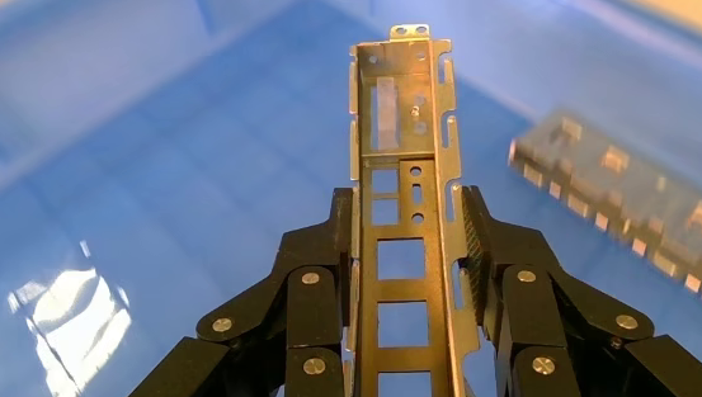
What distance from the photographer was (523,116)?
273 mm

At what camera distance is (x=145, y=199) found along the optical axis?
0.853ft

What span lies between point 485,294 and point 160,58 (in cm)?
23.6

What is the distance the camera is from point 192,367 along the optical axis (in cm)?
9.6

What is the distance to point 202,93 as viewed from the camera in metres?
0.30

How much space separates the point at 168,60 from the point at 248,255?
0.13m

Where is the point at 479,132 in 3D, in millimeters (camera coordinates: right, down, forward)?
(63, -32, 270)

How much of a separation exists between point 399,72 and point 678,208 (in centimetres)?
13.1

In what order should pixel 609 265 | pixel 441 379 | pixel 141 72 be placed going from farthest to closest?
pixel 141 72 → pixel 609 265 → pixel 441 379

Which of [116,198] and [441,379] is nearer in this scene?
[441,379]

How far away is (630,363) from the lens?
0.10 meters

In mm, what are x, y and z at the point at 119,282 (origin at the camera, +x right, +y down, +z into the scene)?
(-97, 35, 235)

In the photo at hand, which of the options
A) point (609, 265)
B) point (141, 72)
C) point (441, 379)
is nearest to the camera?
point (441, 379)

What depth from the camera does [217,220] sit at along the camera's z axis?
251 millimetres

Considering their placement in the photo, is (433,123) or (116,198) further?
(116,198)

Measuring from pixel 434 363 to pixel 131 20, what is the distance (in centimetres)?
23.0

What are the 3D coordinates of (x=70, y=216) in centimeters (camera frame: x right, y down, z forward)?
(-12.8, 0.8, 25.7)

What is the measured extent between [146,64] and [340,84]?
0.10m

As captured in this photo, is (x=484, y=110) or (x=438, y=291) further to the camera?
(x=484, y=110)

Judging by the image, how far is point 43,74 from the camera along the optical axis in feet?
0.85

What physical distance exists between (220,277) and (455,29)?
0.17 metres

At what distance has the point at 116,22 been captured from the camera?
273 mm

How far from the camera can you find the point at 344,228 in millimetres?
140
